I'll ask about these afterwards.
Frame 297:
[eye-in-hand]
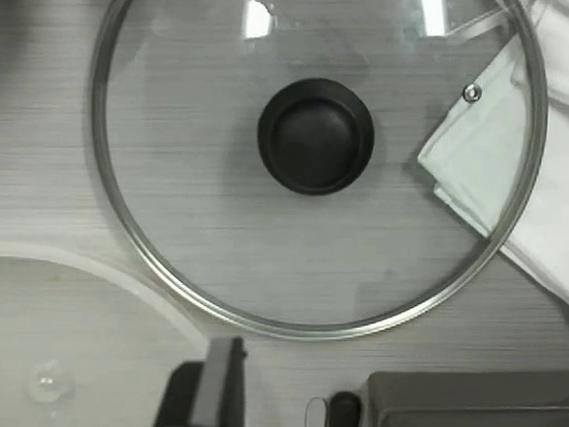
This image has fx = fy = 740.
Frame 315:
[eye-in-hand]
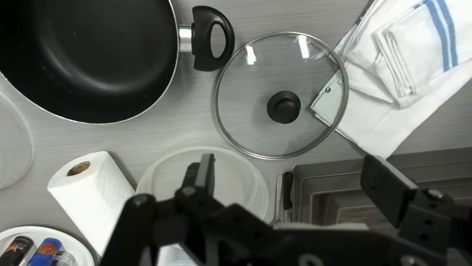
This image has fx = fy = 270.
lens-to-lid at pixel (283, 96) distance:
45.9 cm.
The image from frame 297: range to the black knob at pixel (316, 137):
36.7 cm.
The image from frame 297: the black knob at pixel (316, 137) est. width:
5.9 cm.
